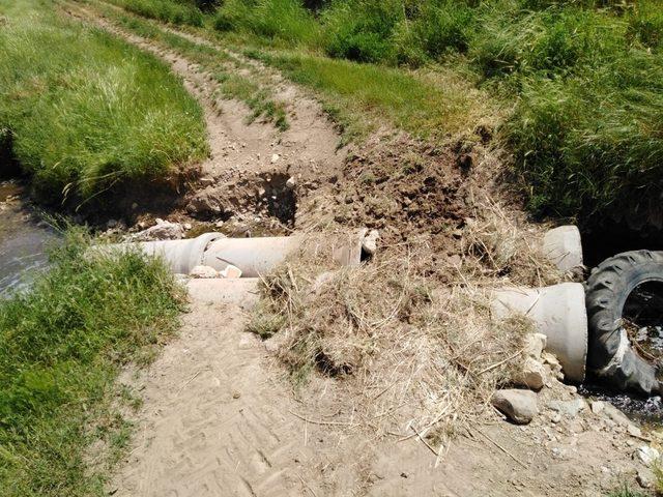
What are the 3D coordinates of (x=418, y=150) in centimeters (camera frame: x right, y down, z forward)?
(109, -124, 695)

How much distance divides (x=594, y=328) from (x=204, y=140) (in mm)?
6616

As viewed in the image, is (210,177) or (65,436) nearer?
(65,436)

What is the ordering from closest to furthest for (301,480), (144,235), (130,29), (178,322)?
(301,480), (178,322), (144,235), (130,29)

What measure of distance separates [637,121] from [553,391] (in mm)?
2873

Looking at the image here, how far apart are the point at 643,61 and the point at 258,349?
5163mm

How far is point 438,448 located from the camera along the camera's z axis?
159 inches

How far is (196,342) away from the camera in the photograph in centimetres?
530

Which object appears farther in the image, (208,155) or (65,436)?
(208,155)

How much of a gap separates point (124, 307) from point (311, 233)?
7.12ft

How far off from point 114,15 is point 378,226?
14.4 metres

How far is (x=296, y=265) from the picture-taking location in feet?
18.7

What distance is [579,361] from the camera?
15.2 ft

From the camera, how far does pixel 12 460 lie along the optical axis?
433 cm

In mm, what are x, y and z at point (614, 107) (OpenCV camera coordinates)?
(2976, -1485, 5785)

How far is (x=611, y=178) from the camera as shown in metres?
5.54

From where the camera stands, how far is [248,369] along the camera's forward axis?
492cm

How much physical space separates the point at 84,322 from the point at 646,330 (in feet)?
17.7

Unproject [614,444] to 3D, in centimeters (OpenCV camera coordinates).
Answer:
(210, 146, 408)

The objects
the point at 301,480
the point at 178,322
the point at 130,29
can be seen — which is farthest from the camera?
the point at 130,29

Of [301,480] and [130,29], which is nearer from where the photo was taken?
[301,480]

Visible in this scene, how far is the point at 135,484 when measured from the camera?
165 inches

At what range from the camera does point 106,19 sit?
16.8 m
